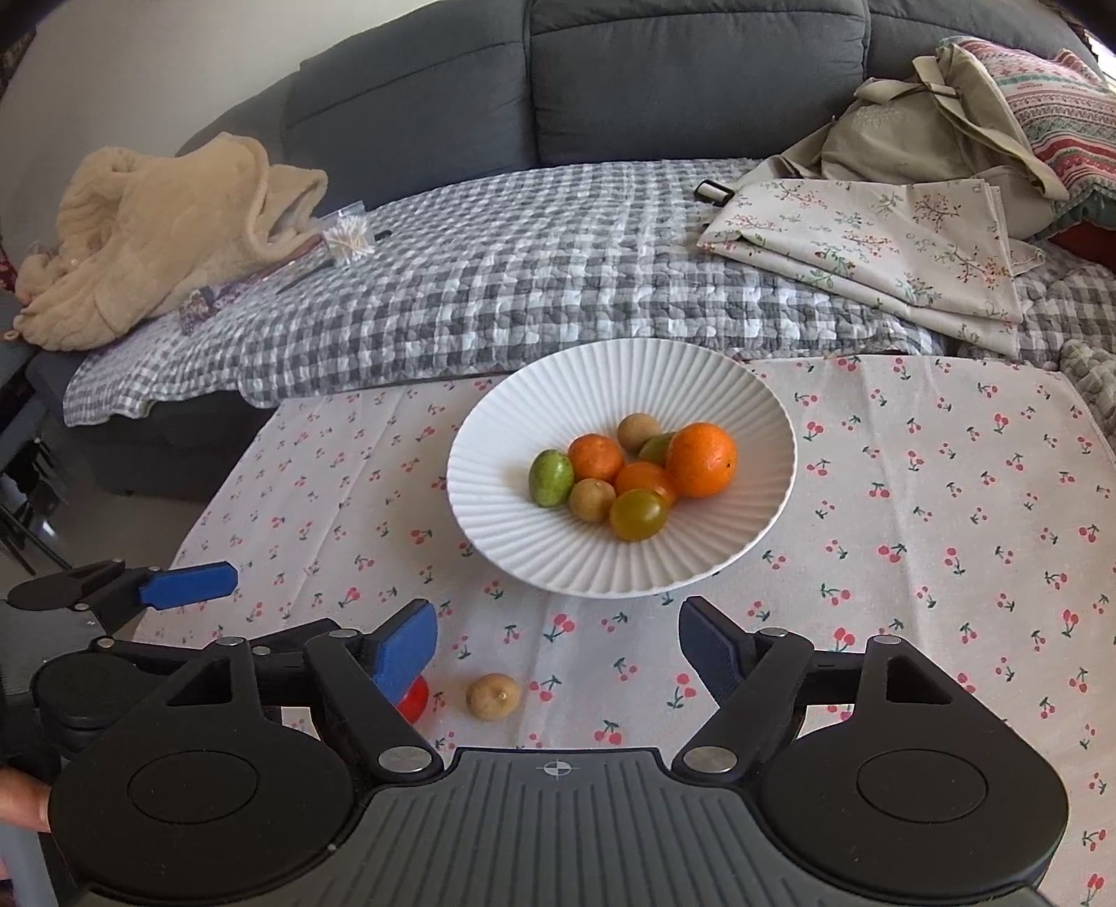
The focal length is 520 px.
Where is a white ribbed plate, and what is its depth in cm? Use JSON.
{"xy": [698, 377], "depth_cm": 35.7}
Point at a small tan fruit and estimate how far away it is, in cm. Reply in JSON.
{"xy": [494, 695], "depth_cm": 24.7}
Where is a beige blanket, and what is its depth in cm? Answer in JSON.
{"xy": [161, 231], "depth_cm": 81.0}
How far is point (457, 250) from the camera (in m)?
0.537
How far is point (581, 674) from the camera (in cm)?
26.6
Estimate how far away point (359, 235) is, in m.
0.636
